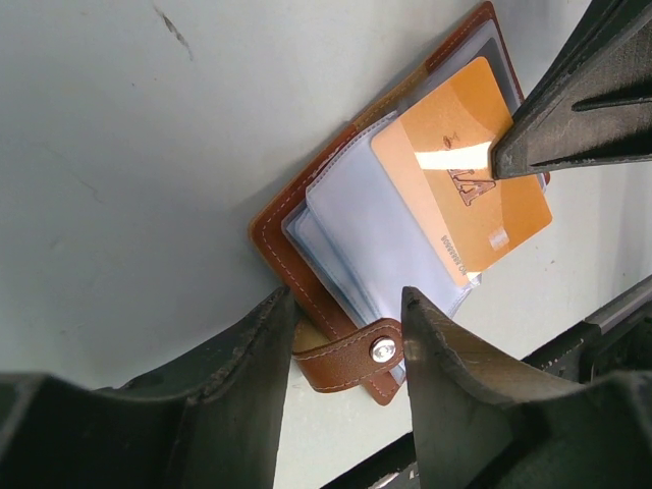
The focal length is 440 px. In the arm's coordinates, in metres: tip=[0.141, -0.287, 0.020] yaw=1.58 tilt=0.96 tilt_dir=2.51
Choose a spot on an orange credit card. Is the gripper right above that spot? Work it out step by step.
Orange credit card: at (478, 213)
Where the gripper would land: (334, 294)
Error right in the picture ≈ 0.068 m
Error up in the picture ≈ 0.024 m
Picture right, in the arm's axes = (cos(yaw), sin(yaw)) = (cos(1.58), sin(1.58)) = (-0.009, 1.000)
Picture up, in the arm's axes = (-sin(yaw), cos(yaw)) = (-1.000, -0.009)
Move = error right × picture right + error up × picture up = 0.068 × (-0.009, 1.000) + 0.024 × (-1.000, -0.009) = (-0.025, 0.068) m
Goal = tip + move = (0.141, -0.287) + (-0.025, 0.068) = (0.116, -0.219) m
Distance to move = √((-0.025)² + 0.068²) = 0.072 m
Lined up (within 0.02 m)? 0.072 ≥ 0.02, so no
